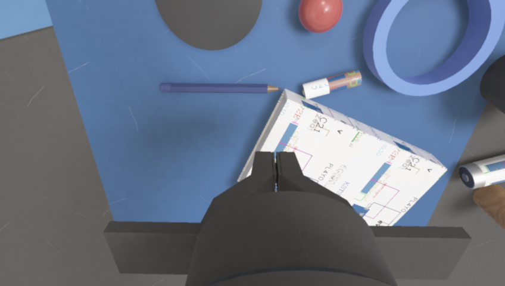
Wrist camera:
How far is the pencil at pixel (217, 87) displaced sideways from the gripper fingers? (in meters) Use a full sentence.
For the fingers to line up with the pencil at pixel (217, 87), the hand should shift 0.047 meters left.
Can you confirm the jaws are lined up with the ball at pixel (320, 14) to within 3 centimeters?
No
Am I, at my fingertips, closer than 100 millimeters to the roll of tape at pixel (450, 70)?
No
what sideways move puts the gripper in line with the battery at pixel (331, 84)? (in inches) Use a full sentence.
To line the gripper up with the battery at pixel (331, 84), it needs to move 2.2 inches right.
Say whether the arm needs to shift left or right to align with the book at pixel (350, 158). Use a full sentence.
In this image, the book at pixel (350, 158) sits on the gripper's right.
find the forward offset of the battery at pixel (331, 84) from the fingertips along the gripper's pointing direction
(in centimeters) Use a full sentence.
The battery at pixel (331, 84) lies ahead of the gripper tips, along the gripper axis, by 10.7 centimeters.
